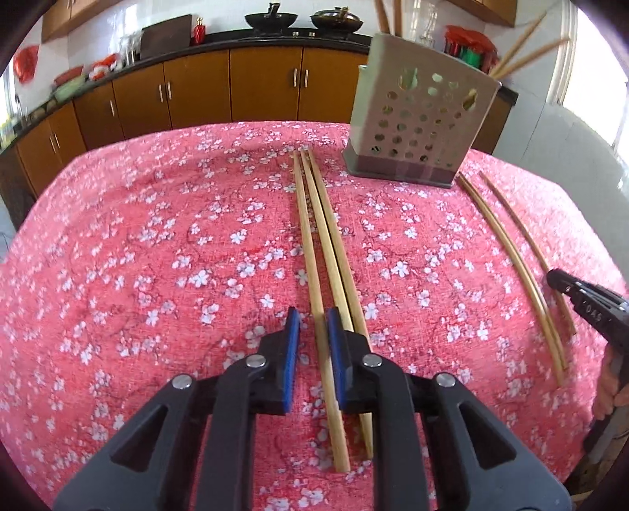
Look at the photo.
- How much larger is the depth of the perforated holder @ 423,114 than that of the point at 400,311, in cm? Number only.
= 3.6
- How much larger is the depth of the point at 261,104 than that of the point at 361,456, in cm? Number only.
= 102.8
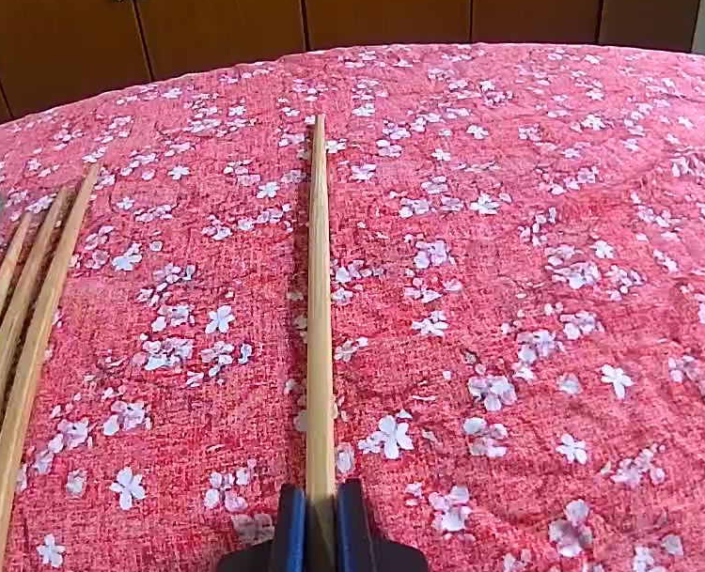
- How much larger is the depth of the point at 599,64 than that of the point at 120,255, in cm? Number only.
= 13.2
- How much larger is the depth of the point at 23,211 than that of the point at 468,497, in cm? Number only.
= 10.1
